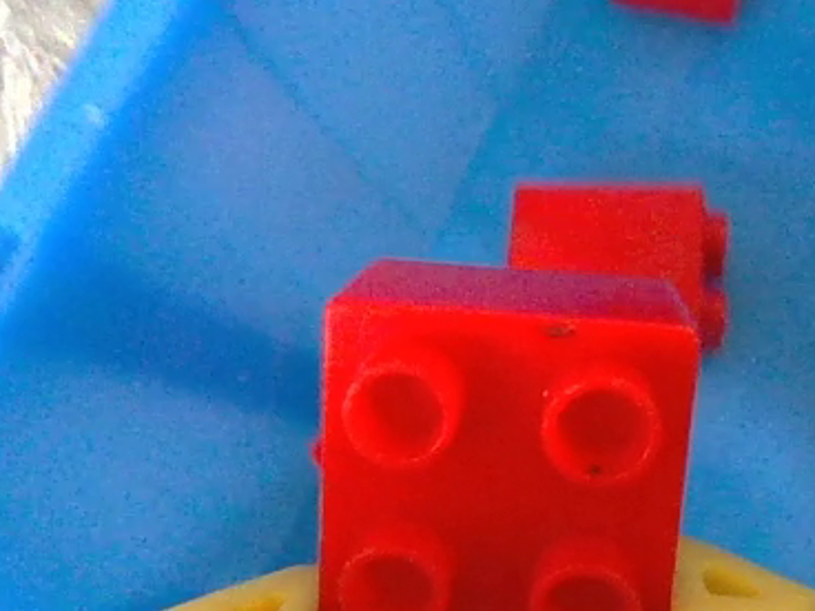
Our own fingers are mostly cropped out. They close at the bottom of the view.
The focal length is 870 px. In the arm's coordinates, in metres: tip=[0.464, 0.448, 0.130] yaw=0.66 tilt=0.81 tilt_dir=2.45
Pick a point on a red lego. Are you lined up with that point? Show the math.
Red lego: pixel (506, 503)
Where the gripper would land, going straight down: (480, 598)
Offset right in the picture ≈ 0.008 m
Offset up in the picture ≈ 0.008 m
Picture right, in the arm's axes = (cos(yaw), sin(yaw)) = (cos(0.66), sin(0.66)) = (0.790, 0.613)
Picture up, in the arm's axes = (-sin(yaw), cos(yaw)) = (-0.613, 0.790)
Move = offset right × picture right + offset up × picture up = 0.008 × (0.790, 0.613) + 0.008 × (-0.613, 0.790) = (0.001, 0.011) m
Goal = tip + move = (0.464, 0.448) + (0.001, 0.011) = (0.465, 0.459) m
Length of the move = √(0.001² + 0.011²) = 0.011 m
Lined up (within 0.02 m)? 0.011 < 0.02, so yes
